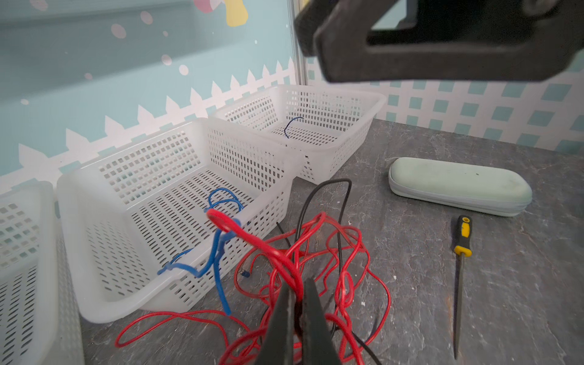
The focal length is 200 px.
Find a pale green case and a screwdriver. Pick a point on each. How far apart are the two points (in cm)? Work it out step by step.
Pale green case: at (491, 190), depth: about 29.1 cm
Screwdriver: at (463, 251), depth: about 26.1 cm
Gap in the image plane: about 9.6 cm
Depth gap = 29.1 - 26.1 = 3.0 cm
Total distance = sqrt(gap in the image plane^2 + depth gap^2) = sqrt(9.6^2 + 3.0^2) = 10.1 cm
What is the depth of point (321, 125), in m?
0.567
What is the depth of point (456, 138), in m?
0.476
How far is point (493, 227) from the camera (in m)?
0.293
